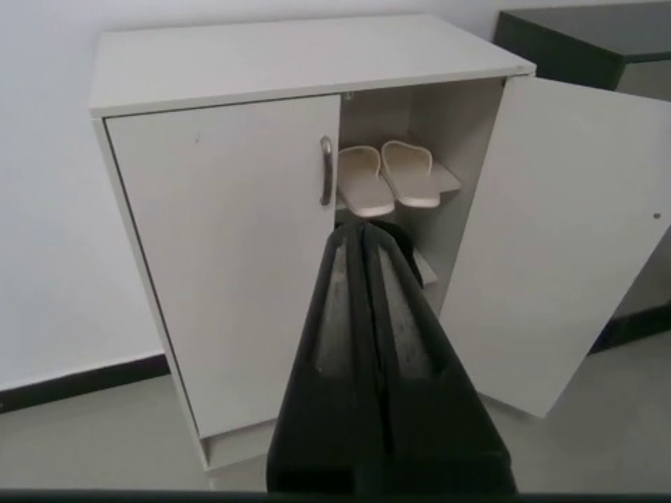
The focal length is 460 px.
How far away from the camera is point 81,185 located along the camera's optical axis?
27.39 inches

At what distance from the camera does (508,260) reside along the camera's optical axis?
0.684 m

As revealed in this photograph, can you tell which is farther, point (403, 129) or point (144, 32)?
point (403, 129)

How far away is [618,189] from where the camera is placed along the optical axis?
1.848ft

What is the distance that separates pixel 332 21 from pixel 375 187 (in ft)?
0.790

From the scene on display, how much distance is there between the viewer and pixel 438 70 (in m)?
0.493

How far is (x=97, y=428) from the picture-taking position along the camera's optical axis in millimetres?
911

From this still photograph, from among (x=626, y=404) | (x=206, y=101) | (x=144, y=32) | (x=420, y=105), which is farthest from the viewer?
(x=626, y=404)

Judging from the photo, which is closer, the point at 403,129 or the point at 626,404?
the point at 403,129

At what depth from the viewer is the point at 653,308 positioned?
1.115 metres

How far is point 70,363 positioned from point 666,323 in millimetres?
1446

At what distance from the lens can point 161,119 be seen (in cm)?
41.2

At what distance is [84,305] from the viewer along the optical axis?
83.5 centimetres

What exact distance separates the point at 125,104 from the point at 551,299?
621 millimetres

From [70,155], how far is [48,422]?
0.589 m

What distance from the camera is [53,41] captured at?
0.573m

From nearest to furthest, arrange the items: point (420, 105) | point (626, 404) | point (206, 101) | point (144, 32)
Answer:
1. point (206, 101)
2. point (144, 32)
3. point (420, 105)
4. point (626, 404)

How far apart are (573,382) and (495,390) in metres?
0.354

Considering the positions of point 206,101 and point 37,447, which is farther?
point 37,447

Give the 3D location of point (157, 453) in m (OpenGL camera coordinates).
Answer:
(-0.356, -0.403, -0.888)

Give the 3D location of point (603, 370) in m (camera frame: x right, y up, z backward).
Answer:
(0.650, -0.291, -1.115)

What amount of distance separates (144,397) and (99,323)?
20.5 cm

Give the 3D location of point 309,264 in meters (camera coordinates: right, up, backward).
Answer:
(-0.035, -0.018, -0.596)
